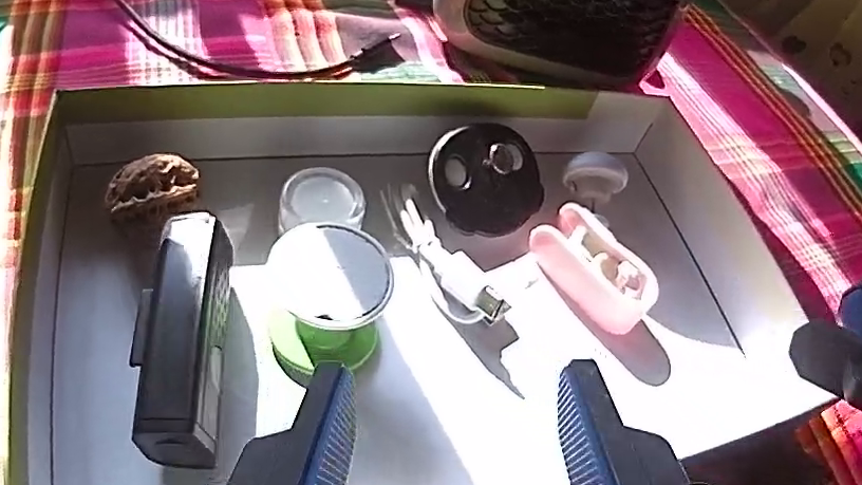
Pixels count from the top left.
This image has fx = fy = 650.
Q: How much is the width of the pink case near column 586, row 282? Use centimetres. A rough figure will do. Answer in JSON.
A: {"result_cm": 3}
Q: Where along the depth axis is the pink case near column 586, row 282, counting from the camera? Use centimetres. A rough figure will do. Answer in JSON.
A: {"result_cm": 22}
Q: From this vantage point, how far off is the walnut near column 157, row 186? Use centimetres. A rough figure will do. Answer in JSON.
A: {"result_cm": 18}
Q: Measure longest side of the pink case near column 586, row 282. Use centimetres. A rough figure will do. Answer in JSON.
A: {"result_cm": 4}
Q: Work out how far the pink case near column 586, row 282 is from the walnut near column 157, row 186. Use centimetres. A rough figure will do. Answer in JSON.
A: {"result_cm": 14}
